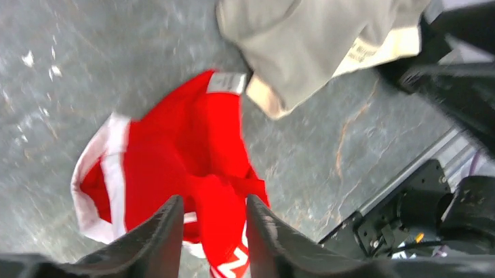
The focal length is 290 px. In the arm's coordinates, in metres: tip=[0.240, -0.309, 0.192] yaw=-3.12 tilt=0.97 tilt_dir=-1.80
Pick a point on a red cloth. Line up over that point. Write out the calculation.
Red cloth: at (199, 125)
Spot straight below the gripper: (158, 188)
Gap right in the picture ≈ 0.033 m
Gap up in the picture ≈ 0.063 m
Picture right, in the arm's axes = (cos(yaw), sin(yaw)) = (cos(-3.12), sin(-3.12)) = (-1.000, -0.022)
Picture up, in the arm's axes = (-sin(yaw), cos(yaw)) = (0.022, -1.000)
Move = gap right × picture right + gap up × picture up = 0.033 × (-1.000, -0.022) + 0.063 × (0.022, -1.000) = (-0.032, -0.064) m
Target = tip + move = (0.240, -0.309) + (-0.032, -0.064) = (0.208, -0.373) m
Length of the move = √((-0.032)² + (-0.064)²) = 0.072 m
Lined up already (within 0.02 m)? 0.072 ≥ 0.02, so no
